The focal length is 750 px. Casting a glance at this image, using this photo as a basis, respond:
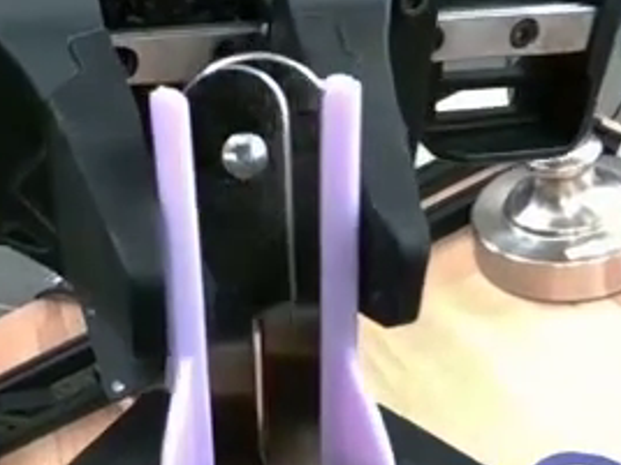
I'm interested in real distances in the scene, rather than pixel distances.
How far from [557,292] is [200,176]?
47.4cm

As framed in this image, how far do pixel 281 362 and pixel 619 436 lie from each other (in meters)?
0.400

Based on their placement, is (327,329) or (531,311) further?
(531,311)

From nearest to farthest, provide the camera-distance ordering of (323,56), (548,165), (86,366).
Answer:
(323,56)
(548,165)
(86,366)

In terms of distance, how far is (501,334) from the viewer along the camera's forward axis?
1.723ft

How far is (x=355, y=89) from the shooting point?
0.089 m

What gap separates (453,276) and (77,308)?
1.103ft

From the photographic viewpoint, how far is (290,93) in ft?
0.314

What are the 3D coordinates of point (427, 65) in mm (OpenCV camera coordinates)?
(23, -33, 158)

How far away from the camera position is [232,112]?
0.305 ft

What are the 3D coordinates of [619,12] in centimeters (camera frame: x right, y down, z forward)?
(6.3, -4.5, 17.0)

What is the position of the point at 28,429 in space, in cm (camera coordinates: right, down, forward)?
(-21.6, 15.1, 54.3)

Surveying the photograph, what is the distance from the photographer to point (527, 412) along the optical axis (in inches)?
18.50

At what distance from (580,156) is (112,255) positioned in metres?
0.484

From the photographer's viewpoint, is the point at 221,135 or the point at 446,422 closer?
the point at 221,135

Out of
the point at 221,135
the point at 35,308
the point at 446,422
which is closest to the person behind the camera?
the point at 221,135

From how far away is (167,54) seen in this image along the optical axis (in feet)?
0.483

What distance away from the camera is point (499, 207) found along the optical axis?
1.882ft

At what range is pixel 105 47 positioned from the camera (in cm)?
10.9

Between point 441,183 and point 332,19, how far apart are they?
53.8 centimetres

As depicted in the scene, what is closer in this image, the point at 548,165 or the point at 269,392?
the point at 269,392

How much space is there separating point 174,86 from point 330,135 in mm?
73

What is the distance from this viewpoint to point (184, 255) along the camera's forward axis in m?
0.087
